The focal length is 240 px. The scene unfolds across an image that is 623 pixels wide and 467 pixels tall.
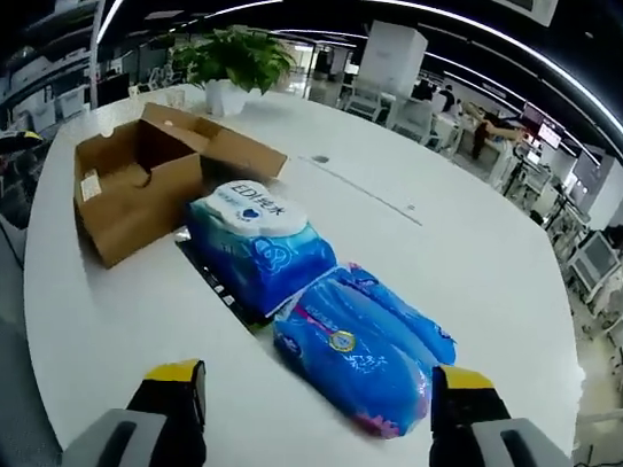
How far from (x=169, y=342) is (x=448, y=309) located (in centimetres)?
30.8

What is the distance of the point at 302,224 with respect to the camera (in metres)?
0.219

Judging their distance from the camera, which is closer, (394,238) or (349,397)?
(349,397)

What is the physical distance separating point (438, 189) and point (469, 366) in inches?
17.67

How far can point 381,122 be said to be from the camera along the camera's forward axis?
297.5cm

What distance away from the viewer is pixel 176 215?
0.867 ft

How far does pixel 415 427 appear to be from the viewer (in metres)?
0.146

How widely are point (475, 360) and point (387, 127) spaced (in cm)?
282.2

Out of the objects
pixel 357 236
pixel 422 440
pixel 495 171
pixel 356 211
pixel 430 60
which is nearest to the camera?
pixel 422 440

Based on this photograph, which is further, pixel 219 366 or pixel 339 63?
pixel 339 63

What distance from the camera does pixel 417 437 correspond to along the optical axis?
138mm

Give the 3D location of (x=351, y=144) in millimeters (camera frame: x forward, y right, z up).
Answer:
(645, 111, 253)

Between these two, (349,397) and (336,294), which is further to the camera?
(336,294)

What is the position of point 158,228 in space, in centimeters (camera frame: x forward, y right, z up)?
(25.1, -18.3, 0.9)

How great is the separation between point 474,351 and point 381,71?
561.0cm

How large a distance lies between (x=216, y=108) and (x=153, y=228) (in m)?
0.609

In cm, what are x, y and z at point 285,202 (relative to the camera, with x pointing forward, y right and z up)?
(23.6, -2.6, 3.0)

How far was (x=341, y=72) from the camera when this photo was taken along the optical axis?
4977mm

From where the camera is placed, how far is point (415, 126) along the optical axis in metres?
2.279

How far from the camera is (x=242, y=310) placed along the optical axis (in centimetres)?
21.0

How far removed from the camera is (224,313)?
0.677ft

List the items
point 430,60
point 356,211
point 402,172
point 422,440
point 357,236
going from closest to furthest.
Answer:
point 422,440, point 357,236, point 356,211, point 402,172, point 430,60

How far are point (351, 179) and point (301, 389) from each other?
1.269 feet
